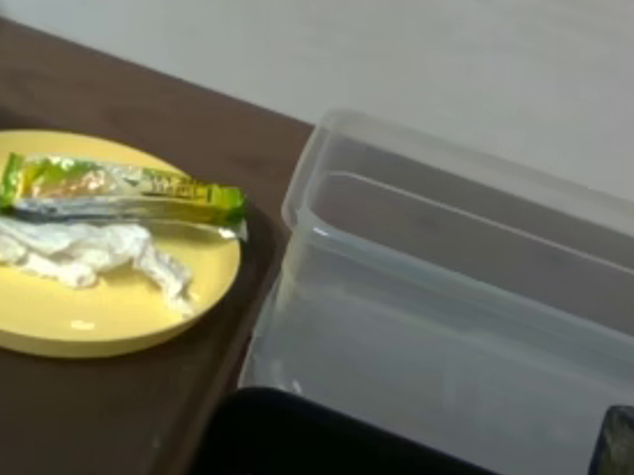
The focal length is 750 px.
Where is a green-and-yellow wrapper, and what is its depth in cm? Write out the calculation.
Location: (58, 187)
Opposite edges: (1, 186), (243, 198)
Span in the image = sqrt((243 - 1)^2 + (198 - 186)^2) = 242 px
Physical span: about 12.9 cm
Distance = focal length * physical span / span in the image = 750 * 12.9 / 242 = 40.0 cm
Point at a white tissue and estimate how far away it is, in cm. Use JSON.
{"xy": [68, 252], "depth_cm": 38.9}
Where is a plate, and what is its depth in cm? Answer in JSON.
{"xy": [42, 317], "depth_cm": 34.8}
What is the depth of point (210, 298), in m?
0.373
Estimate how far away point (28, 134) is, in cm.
45.0
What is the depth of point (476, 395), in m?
0.358
